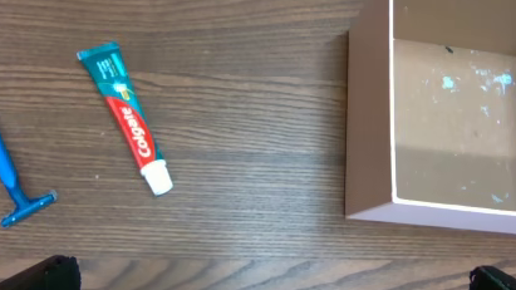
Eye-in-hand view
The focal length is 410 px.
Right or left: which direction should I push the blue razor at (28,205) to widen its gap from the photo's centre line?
Left
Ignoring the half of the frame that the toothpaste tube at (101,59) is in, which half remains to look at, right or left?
Right
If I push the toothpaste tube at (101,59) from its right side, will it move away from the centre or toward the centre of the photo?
Away from the centre
